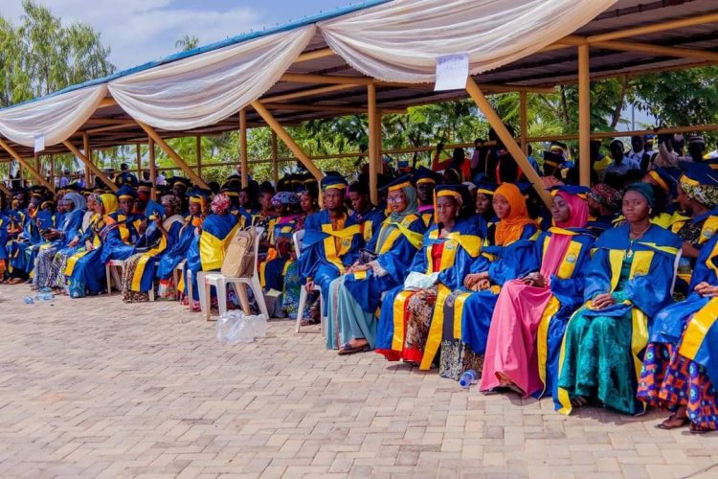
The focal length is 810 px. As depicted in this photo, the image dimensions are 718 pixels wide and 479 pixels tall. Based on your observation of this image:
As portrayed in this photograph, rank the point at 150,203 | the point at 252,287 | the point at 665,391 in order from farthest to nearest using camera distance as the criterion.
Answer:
1. the point at 150,203
2. the point at 252,287
3. the point at 665,391

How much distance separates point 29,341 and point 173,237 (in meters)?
2.59

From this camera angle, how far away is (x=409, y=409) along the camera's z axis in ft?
16.8

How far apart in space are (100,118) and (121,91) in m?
3.89

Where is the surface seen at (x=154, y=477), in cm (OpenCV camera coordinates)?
(-105, 122, 416)

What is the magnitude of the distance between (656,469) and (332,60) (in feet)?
15.2

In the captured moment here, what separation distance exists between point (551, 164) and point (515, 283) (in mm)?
3348

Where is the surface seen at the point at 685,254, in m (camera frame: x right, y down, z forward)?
(1.99, 0.09, 4.94)

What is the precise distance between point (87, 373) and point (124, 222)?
15.7ft

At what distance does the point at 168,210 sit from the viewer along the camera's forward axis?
33.8 ft

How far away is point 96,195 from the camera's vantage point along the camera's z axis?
11.4m

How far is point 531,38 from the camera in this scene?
15.2ft

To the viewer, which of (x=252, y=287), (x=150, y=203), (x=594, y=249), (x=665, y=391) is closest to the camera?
(x=665, y=391)

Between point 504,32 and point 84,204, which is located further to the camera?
point 84,204

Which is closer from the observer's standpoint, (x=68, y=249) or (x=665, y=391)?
(x=665, y=391)

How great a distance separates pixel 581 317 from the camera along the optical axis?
4.88 m

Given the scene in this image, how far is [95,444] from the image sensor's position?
4734 mm

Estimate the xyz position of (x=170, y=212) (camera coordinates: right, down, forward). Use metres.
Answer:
(-2.39, -0.35, 10.33)

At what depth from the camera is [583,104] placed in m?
5.90

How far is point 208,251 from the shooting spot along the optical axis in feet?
29.0

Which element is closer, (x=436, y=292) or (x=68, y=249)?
(x=436, y=292)

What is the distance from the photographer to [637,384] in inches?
185

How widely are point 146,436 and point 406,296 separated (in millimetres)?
2186
